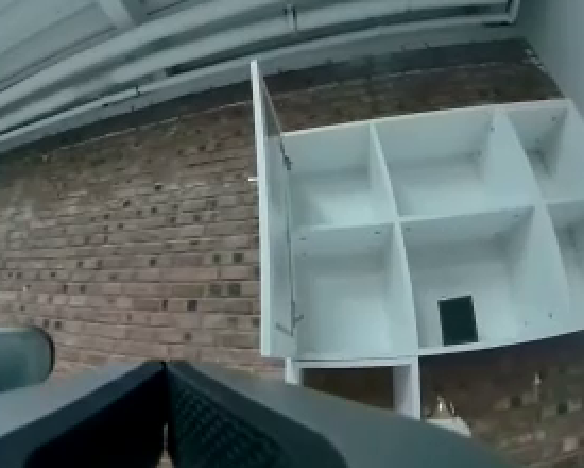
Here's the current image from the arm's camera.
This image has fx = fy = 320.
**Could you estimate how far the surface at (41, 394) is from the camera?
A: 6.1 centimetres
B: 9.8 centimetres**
A

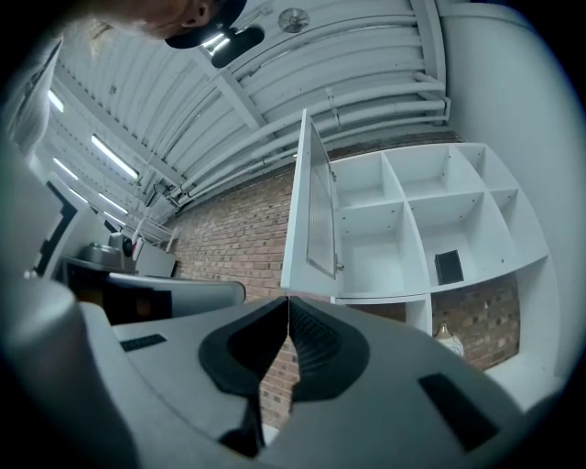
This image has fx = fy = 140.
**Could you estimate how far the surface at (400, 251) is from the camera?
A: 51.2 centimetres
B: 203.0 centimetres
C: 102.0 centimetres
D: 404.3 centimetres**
A

